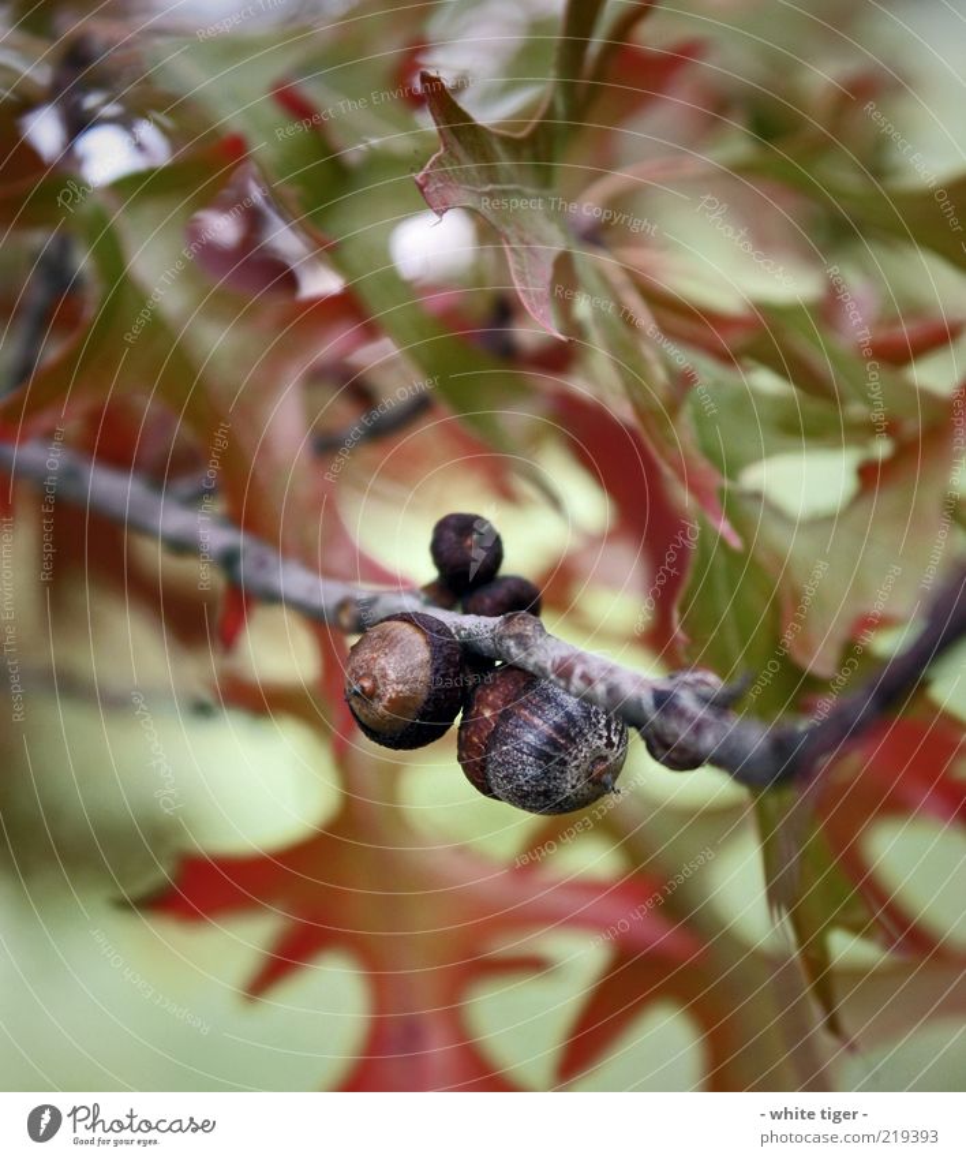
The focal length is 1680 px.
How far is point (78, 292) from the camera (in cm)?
16.0
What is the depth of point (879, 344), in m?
0.159
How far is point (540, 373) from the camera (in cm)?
15.6
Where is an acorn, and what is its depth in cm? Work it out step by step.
Pixel: (538, 744)
Edges: (463, 714), (618, 774)
Apparent span = √((618 − 463)² + (774 − 714)²) = 166 px
True span ≈ 1.3 cm
Depth = focal length × true span ÷ apparent span = 1680 × 1.3 ÷ 166 = 13.2 cm
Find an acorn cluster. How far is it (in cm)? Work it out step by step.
Pixel: (487, 695)
Edges: (416, 613), (583, 804)
Apparent span = √((583 − 416)² + (804 − 613)²) = 254 px
True span ≈ 2.0 cm
Depth = focal length × true span ÷ apparent span = 1680 × 2.0 ÷ 254 = 13.2 cm
